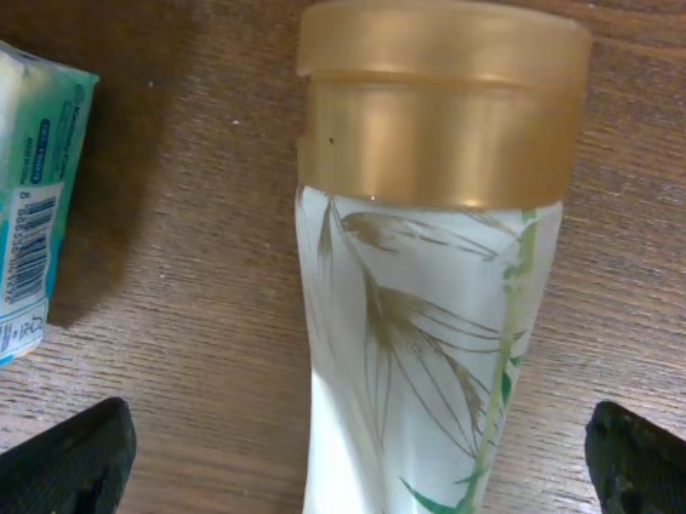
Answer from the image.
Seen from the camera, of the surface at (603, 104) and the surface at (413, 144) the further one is the surface at (603, 104).
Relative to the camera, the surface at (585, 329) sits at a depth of 119 mm.
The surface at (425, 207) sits 85 mm from the camera.
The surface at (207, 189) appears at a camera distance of 124 mm.
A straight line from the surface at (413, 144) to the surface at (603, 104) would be 56 mm long.
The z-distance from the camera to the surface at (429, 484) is 93 mm.
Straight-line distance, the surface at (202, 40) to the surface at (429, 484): 116 mm.
